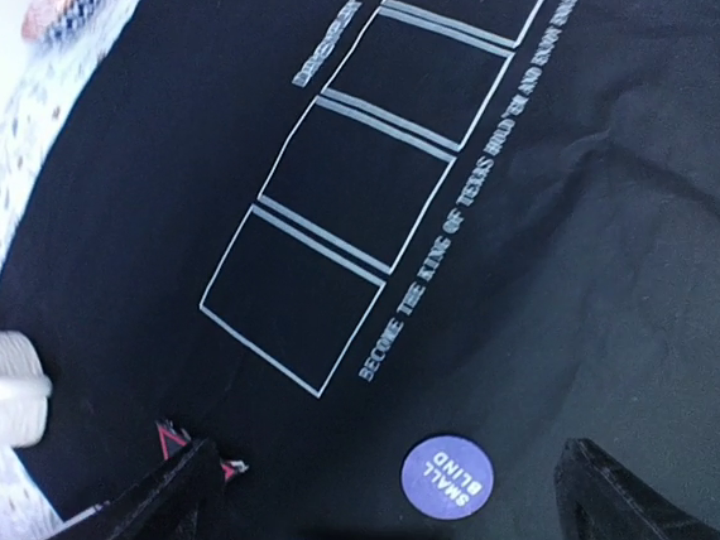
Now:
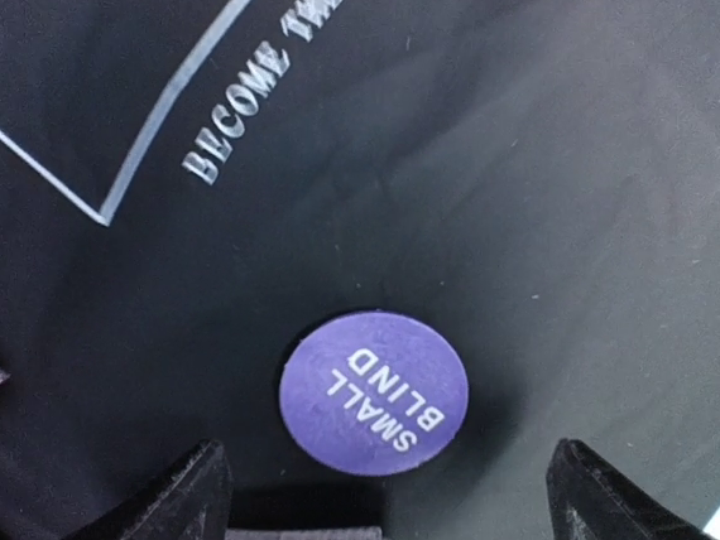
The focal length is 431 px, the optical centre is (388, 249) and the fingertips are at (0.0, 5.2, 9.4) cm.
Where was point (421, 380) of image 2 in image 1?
[469, 467]
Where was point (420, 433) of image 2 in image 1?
[469, 495]
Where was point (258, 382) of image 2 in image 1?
[391, 470]
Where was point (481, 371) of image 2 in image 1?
[500, 467]
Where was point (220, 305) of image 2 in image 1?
[374, 434]
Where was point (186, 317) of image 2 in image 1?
[357, 438]
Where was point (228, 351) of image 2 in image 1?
[377, 455]
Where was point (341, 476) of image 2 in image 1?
[431, 520]
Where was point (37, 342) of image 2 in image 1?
[271, 449]
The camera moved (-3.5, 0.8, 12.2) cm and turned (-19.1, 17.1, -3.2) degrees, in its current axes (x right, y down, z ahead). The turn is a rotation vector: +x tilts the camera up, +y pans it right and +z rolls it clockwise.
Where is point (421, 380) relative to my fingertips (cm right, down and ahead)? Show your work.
In image 1: (469, 467)
Lens distortion: too large to triangulate
Depth ≈ 10.3 cm
Right of the camera = (x − centre x) × depth / focal length = (421 − 388) × 10.3 / 431 = 0.8 cm
Down from the camera = (y − centre y) × depth / focal length = (380 − 249) × 10.3 / 431 = 3.1 cm
From the fingertips = (right, down, depth) − fingertips = (0.8, 3.1, 10.3) − (0.0, 5.2, 9.4) = (0.8, -2.1, 0.9) cm
Would closing now pinch that exact spot? no
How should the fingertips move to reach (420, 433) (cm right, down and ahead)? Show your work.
In image 1: (469, 495)
Lens distortion: too large to triangulate
Depth ≈ 10.6 cm
Right of the camera ≈ 0.8 cm
Down from the camera ≈ 4.8 cm
From the fingertips = (right, down, depth) − fingertips = (0.8, 4.8, 10.6) − (0.0, 5.2, 9.4) = (0.8, -0.4, 1.2) cm
Would closing now pinch that exact spot? maybe
